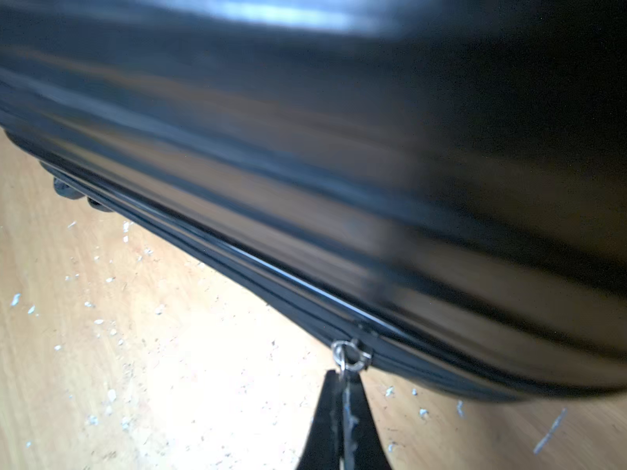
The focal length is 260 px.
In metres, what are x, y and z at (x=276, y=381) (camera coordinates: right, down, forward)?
(-0.026, 0.096, 0.188)

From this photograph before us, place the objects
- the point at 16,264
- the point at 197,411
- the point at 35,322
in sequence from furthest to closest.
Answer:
the point at 16,264
the point at 35,322
the point at 197,411

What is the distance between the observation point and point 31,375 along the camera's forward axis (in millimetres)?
228

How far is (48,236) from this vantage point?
296 mm

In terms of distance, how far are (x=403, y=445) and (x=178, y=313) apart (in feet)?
0.627

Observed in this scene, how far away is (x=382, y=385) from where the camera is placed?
174mm

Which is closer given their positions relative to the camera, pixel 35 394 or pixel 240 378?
pixel 240 378

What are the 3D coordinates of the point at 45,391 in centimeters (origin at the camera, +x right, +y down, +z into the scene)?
(-20.9, 11.4, 21.9)

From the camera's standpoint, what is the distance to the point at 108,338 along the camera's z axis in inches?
9.05

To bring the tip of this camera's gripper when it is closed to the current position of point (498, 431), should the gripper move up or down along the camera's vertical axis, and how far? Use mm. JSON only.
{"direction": "down", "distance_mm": 60}

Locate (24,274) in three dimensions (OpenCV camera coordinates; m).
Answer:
(-0.284, 0.037, 0.278)

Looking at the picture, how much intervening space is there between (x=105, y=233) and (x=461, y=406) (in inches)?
13.62

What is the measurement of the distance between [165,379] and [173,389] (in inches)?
0.39

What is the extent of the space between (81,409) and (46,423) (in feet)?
0.086

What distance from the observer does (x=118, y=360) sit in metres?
0.219

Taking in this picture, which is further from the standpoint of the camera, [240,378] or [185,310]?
[185,310]

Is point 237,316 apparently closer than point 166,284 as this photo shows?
Yes

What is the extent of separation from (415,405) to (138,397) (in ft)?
0.649

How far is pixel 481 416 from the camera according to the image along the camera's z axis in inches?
6.16

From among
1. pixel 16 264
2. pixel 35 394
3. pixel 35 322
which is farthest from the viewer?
pixel 16 264

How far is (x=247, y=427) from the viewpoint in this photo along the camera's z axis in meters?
0.179

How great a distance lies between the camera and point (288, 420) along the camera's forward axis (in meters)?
0.176

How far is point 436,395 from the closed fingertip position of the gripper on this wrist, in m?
0.112

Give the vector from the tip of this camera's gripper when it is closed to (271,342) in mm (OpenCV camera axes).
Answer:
(-37, 25, 105)

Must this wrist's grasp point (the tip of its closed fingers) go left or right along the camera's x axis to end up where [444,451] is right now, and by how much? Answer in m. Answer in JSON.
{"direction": "right", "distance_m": 0.072}

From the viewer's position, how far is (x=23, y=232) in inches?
12.02

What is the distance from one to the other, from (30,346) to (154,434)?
0.480 feet
